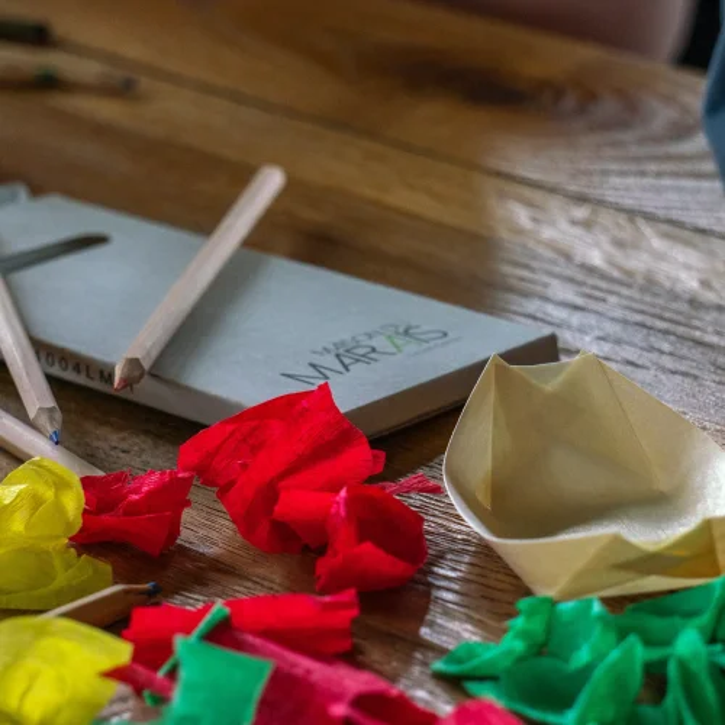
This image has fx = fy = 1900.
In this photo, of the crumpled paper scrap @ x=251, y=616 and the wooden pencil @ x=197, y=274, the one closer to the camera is the crumpled paper scrap.
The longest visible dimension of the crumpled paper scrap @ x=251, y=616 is 7.1cm.
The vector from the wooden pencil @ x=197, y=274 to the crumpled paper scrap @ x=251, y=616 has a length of 22.3cm.
